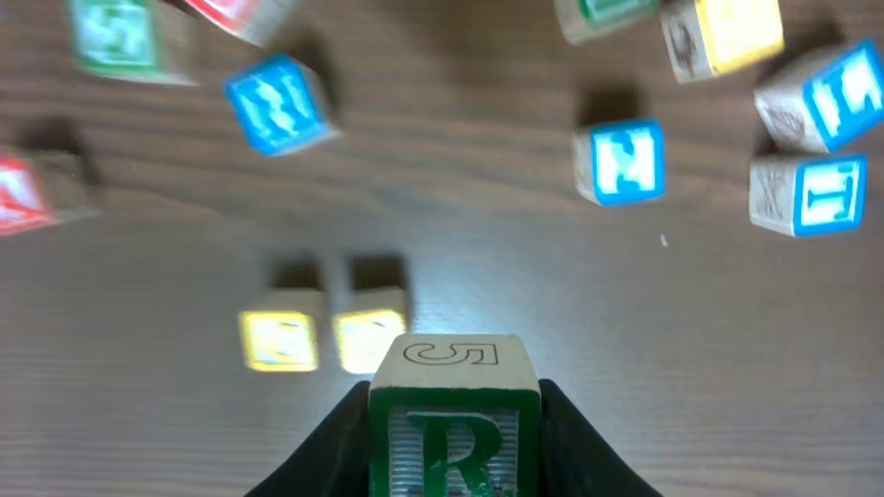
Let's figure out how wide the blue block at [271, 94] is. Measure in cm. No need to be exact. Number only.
3
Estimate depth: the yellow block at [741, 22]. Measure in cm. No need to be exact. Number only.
17
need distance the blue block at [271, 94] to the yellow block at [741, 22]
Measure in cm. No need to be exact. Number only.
19
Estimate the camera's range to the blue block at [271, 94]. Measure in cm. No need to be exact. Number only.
18
